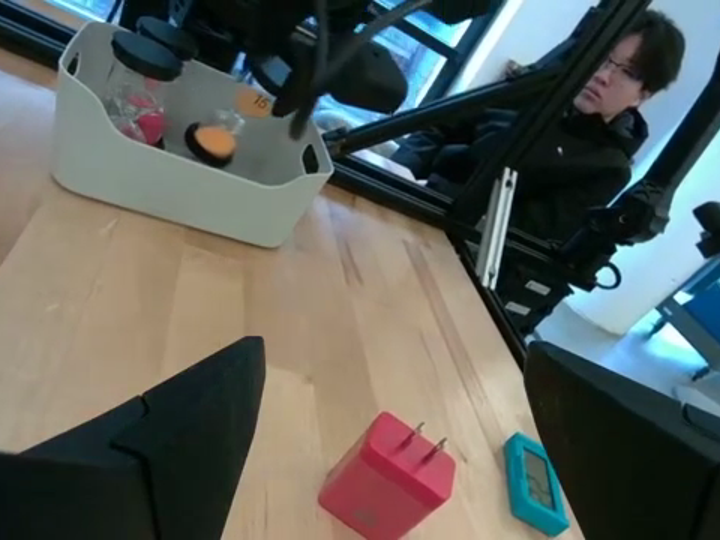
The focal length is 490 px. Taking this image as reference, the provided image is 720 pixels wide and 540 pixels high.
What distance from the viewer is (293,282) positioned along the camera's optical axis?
38.8 centimetres

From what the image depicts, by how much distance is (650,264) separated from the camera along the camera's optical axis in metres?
3.066

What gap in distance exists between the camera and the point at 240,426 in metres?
0.090

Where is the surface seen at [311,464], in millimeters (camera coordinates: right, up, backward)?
(-27, -107, -266)

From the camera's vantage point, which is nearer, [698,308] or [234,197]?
[234,197]

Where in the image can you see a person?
(584, 135)

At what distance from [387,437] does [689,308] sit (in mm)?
3762

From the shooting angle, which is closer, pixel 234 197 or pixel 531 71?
pixel 234 197

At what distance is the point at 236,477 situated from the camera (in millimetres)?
89

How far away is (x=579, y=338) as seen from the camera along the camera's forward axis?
3017 millimetres

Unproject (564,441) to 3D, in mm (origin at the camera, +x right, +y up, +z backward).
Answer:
(38, -32, -89)

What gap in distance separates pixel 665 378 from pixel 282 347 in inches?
141.08

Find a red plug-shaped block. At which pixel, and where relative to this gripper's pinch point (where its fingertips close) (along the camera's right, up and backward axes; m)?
[387, 479], offset (0.006, -0.078, -0.118)

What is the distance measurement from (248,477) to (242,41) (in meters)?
0.394

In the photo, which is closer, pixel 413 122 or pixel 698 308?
pixel 413 122

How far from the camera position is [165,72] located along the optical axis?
1.091 ft

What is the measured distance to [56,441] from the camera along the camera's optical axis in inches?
2.39

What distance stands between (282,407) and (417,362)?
141 millimetres

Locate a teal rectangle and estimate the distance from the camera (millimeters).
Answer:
(534, 483), 331 millimeters

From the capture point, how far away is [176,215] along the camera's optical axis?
1.176ft
